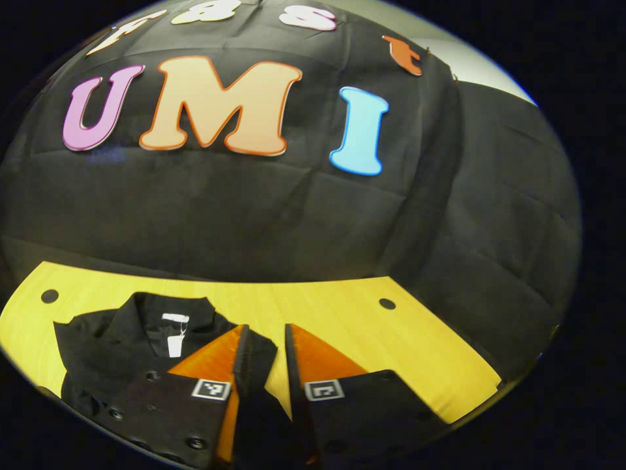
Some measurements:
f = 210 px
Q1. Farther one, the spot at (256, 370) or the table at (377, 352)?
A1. Of the spot at (256, 370) and the table at (377, 352), the one farther from the camera is the table at (377, 352).

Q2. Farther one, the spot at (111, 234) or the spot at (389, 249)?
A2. Of the spot at (111, 234) and the spot at (389, 249), the one farther from the camera is the spot at (389, 249).

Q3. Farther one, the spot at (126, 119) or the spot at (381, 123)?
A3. Of the spot at (126, 119) and the spot at (381, 123), the one farther from the camera is the spot at (381, 123).

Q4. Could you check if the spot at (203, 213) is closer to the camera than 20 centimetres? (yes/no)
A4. No

